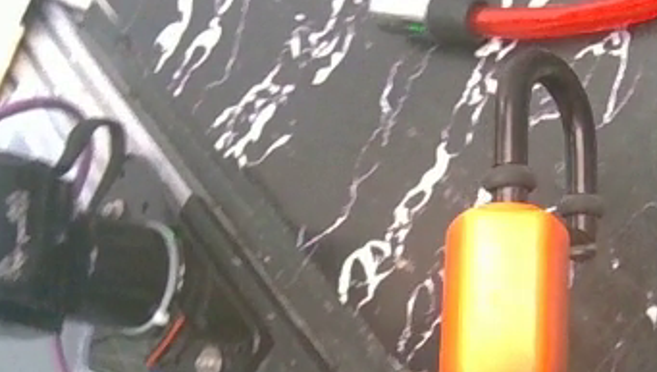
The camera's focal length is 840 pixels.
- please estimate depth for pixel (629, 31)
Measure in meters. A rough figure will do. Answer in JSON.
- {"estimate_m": 0.33}
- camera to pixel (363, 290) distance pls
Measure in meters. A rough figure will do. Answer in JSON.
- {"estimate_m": 0.40}
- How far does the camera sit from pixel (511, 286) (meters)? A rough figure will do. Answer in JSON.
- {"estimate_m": 0.12}
